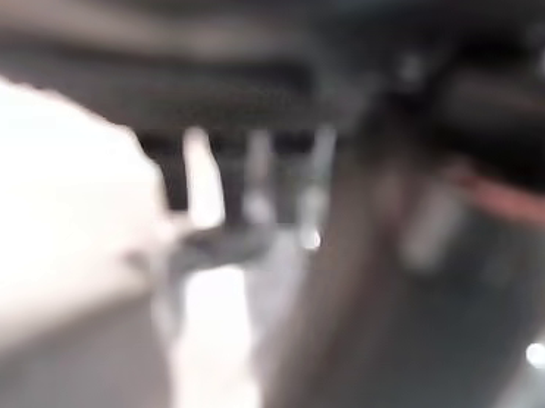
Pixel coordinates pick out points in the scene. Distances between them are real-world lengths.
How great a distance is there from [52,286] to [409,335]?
8.9 cm

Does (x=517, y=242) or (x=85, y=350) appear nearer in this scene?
(x=517, y=242)

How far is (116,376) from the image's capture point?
9.8 cm

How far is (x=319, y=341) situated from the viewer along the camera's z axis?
0.213ft

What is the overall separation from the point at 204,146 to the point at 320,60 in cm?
6.6

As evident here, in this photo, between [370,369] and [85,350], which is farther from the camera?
[85,350]

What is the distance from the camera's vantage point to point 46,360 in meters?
0.089

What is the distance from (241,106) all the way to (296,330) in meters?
0.036

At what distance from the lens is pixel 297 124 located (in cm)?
7.0

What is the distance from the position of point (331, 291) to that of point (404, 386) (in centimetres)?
1.6

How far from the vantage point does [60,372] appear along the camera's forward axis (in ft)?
0.296

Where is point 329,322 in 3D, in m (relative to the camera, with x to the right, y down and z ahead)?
(0.008, 0.017, 0.063)

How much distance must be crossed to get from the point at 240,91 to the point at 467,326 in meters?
0.044

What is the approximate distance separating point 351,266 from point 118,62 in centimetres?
4.2

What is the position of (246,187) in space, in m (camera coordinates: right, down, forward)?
(-0.009, -0.005, 0.148)

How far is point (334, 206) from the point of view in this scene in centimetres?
6.4

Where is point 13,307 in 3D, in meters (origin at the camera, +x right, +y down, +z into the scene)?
(-0.056, 0.022, 0.093)

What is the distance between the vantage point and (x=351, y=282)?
0.199ft

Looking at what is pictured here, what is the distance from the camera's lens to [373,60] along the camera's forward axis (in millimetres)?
59

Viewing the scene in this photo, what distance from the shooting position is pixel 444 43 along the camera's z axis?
0.056m

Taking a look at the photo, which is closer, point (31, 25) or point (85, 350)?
point (31, 25)
